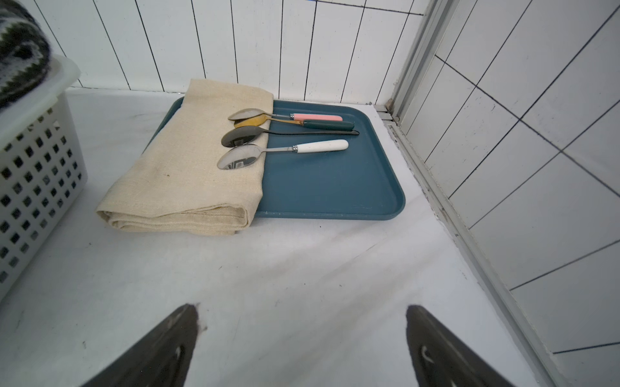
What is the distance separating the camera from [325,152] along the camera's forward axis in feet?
1.066

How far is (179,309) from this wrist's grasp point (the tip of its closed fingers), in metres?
0.052

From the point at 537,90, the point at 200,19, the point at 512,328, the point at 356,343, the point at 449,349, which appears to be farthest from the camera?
the point at 200,19

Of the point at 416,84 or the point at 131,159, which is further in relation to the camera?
the point at 416,84

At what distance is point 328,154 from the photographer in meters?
0.323

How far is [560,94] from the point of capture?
23.9 cm

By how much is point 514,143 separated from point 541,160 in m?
0.037

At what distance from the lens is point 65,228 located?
0.204 meters

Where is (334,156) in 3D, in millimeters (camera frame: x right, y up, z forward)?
(44, 52, 322)

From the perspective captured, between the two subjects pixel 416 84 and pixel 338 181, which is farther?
pixel 416 84

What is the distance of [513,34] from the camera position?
11.12 inches

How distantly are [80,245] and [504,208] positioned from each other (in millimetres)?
475

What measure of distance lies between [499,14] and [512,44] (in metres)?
0.050

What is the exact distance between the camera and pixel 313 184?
27.8 cm

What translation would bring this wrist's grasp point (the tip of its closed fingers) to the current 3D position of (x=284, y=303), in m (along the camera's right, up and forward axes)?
(-0.018, -0.036, 0.089)

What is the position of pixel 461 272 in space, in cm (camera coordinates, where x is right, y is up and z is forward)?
(16.8, -7.9, 23.1)

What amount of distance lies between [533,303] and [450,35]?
381 millimetres

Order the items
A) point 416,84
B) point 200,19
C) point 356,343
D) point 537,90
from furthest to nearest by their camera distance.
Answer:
point 416,84 > point 200,19 > point 537,90 > point 356,343

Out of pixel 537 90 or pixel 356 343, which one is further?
pixel 537 90

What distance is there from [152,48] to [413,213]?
47.4 centimetres

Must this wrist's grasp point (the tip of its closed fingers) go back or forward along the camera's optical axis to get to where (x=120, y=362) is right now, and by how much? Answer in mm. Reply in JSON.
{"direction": "back", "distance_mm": 32}

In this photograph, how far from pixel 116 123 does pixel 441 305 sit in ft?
1.515

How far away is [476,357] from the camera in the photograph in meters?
0.065

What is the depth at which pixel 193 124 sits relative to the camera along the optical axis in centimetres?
30.2

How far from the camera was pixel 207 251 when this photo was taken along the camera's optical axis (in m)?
0.205

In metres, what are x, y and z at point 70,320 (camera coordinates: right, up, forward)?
(-0.171, -0.087, 0.159)

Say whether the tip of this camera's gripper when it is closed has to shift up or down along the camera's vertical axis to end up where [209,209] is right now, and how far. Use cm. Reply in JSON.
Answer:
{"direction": "up", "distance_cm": 3.8}
